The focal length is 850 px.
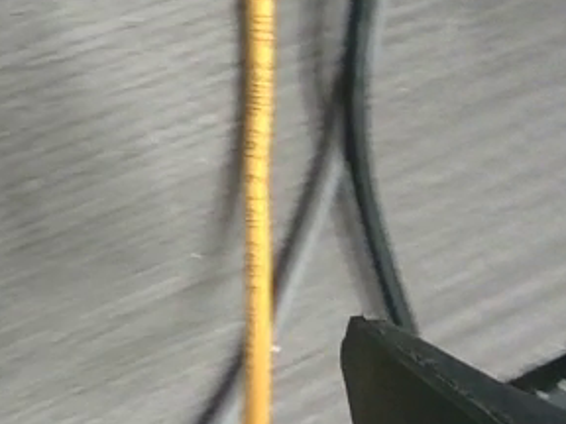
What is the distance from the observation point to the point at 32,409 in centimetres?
20.9

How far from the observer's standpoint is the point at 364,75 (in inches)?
9.19

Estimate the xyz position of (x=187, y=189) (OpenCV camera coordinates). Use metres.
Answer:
(-0.025, -0.006, 0.217)

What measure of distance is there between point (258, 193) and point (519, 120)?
0.090m

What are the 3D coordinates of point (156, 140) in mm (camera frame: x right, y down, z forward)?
(-32, -18, 209)

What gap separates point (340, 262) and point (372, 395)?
0.369 ft

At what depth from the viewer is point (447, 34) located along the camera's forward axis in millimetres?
247

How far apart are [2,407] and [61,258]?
0.135 ft

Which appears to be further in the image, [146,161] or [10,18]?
[146,161]

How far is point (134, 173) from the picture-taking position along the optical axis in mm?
208

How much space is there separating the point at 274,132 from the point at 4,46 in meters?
0.075

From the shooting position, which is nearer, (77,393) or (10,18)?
(10,18)

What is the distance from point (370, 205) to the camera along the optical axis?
241mm

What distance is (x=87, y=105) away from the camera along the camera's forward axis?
0.198 m

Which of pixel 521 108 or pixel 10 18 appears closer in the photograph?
pixel 10 18

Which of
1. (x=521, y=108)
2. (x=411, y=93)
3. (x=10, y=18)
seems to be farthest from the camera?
(x=521, y=108)

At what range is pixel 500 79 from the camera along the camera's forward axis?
26.1cm

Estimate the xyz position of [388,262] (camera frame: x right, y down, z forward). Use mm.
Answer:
(28, 14, 250)

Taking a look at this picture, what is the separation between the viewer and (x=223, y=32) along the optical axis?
0.212 m

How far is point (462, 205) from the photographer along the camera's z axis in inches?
10.46

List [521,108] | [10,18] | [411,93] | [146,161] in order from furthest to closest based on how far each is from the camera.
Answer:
[521,108] → [411,93] → [146,161] → [10,18]

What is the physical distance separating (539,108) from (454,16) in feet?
0.144

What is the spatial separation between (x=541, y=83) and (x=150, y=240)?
13.0 centimetres
